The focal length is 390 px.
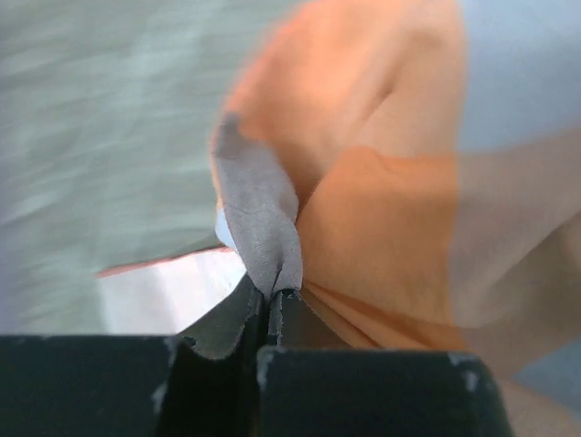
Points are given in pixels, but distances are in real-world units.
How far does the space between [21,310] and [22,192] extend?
0.276 feet

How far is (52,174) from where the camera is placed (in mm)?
230

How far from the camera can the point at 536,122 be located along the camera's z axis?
13.6 cm

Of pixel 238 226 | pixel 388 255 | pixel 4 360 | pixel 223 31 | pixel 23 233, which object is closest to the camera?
pixel 4 360

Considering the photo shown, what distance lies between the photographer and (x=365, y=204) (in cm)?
15.3

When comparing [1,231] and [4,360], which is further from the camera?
[1,231]

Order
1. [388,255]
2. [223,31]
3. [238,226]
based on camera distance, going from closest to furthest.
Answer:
[238,226]
[388,255]
[223,31]

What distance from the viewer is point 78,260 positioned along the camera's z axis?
0.764ft

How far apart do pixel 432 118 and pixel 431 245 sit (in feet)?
0.159

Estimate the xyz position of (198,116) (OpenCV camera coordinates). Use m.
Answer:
(-0.045, -0.049, 0.187)

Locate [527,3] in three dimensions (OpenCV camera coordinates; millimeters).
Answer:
(81, -73, 132)

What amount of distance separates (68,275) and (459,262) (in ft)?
0.736

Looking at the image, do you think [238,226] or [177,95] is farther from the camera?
[177,95]

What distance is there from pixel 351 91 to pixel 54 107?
17.6cm

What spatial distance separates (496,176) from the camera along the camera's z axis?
13.9 cm

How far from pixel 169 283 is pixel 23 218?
0.120 m

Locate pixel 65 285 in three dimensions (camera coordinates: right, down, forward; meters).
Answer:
(-0.143, 0.043, 0.241)

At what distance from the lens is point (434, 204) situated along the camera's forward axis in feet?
0.480

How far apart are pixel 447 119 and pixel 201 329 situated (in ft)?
0.386

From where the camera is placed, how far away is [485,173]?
0.461ft

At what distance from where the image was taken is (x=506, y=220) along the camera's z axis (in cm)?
13.7

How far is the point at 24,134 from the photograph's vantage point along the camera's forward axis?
9.24 inches

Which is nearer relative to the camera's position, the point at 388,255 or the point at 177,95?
the point at 388,255
